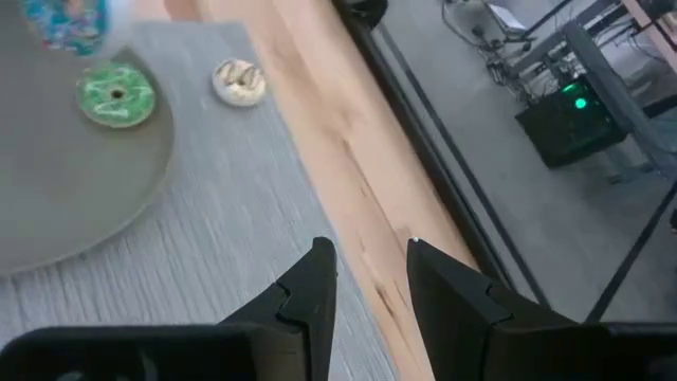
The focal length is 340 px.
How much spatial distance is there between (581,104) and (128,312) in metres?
2.782

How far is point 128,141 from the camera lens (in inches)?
10.18

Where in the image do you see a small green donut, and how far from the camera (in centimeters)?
(114,94), 25.0 centimeters

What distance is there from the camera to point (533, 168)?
2.422 meters

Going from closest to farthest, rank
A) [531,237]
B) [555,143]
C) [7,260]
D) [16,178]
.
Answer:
1. [7,260]
2. [16,178]
3. [531,237]
4. [555,143]

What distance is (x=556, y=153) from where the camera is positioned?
2.431 m

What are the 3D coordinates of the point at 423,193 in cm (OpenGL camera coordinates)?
(10.1, -0.1, -41.2)

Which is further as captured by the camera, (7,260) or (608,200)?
(608,200)

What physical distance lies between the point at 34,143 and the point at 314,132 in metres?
0.227

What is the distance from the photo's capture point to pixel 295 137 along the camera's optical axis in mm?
349

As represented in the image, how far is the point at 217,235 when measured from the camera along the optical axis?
27.1cm

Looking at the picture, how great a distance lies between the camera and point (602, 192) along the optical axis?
9.203 ft

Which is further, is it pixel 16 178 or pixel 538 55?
pixel 538 55

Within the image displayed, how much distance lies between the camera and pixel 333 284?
0.089 m

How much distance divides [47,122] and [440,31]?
2829 millimetres

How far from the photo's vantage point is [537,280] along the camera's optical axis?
1927 millimetres

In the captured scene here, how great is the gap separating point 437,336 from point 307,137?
0.296 meters

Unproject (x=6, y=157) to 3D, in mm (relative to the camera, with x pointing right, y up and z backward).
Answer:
(-214, 23, -219)
